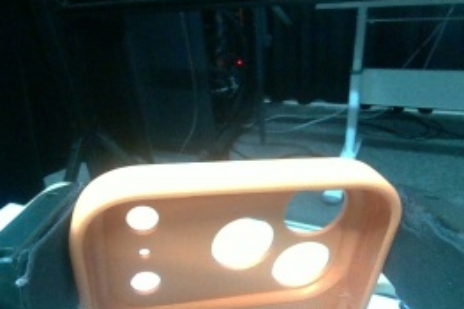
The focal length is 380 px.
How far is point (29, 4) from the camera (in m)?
1.303
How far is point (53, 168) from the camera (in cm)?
157.8
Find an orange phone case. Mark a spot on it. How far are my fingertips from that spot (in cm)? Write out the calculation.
Where the fingertips would meet: pixel (225, 206), depth ≈ 11.2 cm
Orange phone case: pixel (224, 295), depth ≈ 9.3 cm
Ahead = object depth - fingertip depth = 9.3 - 11.2 = -1.9 cm
Right of the fingertips ≈ -0.2 cm
Down from the fingertips ≈ 2.0 cm
Distance = √(ahead² + right² + down²) = √((-1.9)² + (-0.2)² + 2.0²) = 2.8 cm
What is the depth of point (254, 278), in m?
0.091
